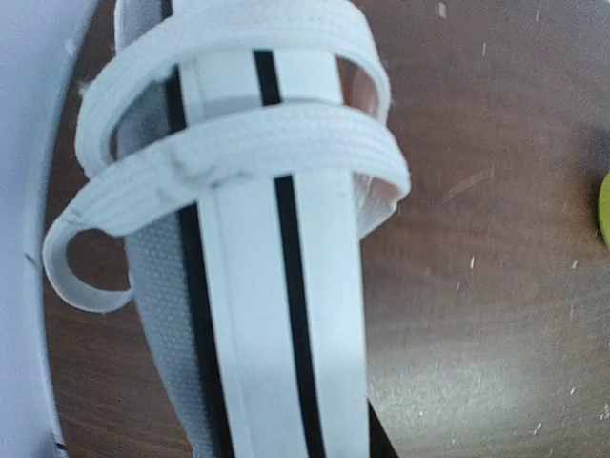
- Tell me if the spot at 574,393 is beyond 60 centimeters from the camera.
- no
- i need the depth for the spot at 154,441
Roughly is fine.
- ~22 centimeters
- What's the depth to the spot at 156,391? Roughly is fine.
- ~22 centimeters
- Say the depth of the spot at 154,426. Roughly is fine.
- ~22 centimeters
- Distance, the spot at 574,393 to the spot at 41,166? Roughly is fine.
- ~58 centimeters
